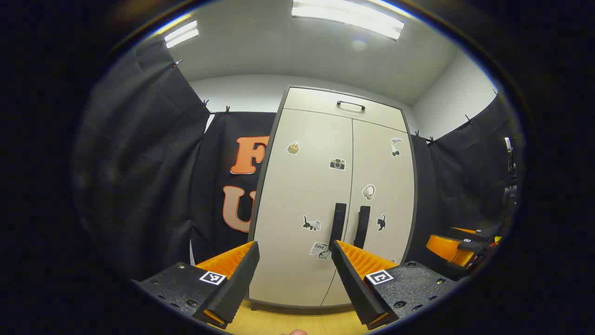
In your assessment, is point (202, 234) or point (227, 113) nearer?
point (202, 234)

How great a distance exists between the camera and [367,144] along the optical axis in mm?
466

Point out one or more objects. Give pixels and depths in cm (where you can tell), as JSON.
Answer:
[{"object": "dark handle", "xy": [351, 105], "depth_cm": 52.8}, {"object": "tall beige shoe cabinet", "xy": [302, 186], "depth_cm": 42.0}, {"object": "yellow wooden floor", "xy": [297, 321]}]

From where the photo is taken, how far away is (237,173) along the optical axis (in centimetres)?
91.2

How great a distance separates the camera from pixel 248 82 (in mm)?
1908

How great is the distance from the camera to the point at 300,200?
407mm

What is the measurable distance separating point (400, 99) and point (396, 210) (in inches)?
100.87

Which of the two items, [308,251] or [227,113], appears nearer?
[308,251]

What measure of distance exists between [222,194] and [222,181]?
0.102 meters

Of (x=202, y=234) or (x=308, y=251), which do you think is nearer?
(x=308, y=251)

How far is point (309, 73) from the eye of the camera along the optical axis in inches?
73.25

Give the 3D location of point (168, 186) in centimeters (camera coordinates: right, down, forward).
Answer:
(-72.1, 11.0, 61.7)

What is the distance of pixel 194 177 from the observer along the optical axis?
0.842 metres

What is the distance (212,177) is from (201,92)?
2148mm

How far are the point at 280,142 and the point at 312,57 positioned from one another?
6.600 ft

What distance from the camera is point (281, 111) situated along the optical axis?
0.511 metres

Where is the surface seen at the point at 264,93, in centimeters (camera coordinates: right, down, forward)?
(-44.9, -124.8, 184.9)

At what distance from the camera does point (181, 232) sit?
2.168 feet
